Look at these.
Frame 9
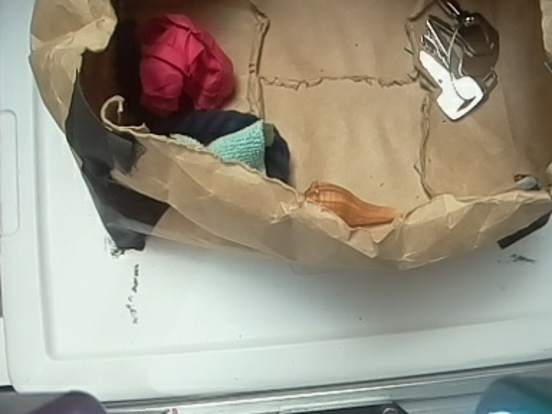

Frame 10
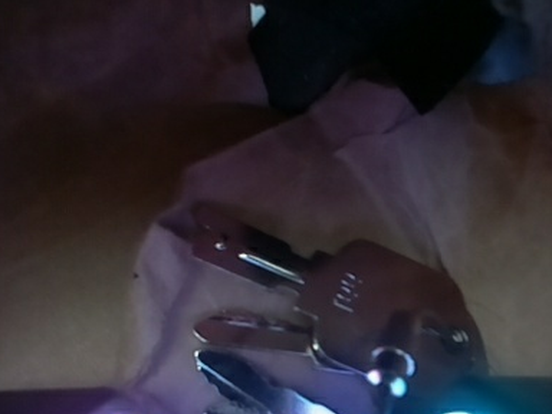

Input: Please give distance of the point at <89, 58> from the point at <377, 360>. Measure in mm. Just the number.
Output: 69
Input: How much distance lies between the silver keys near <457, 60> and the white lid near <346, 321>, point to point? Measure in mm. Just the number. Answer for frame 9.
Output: 178
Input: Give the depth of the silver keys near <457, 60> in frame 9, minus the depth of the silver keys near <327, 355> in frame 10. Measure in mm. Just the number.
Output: 227
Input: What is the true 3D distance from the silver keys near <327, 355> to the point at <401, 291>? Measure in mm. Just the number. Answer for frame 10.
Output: 17
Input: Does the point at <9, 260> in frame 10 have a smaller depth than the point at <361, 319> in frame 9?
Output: Yes
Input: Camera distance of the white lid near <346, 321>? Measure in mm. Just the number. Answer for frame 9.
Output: 279
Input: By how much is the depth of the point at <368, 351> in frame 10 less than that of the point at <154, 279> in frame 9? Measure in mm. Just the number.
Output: 211
